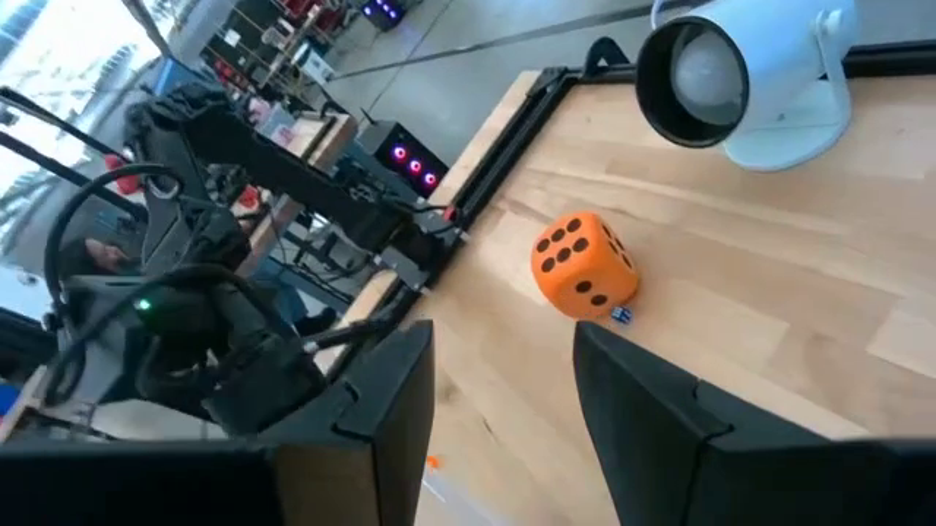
The left-right offset of the big orange foam die with respect to the end effector is 10 centimetres right.
Along the gripper's pointing direction, the big orange foam die lies ahead of the fingertips by 32 centimetres.
